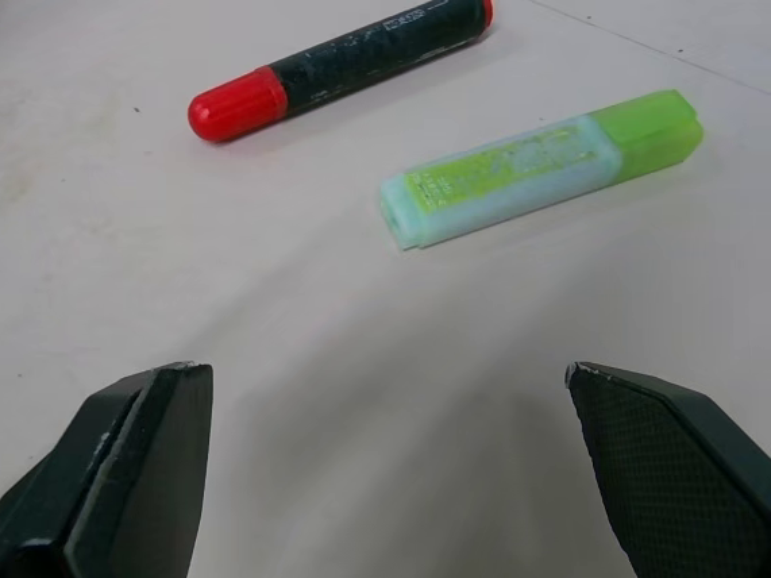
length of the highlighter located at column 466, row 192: 101 millimetres
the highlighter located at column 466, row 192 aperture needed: 23 millimetres
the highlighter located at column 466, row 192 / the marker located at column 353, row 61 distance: 66 millimetres
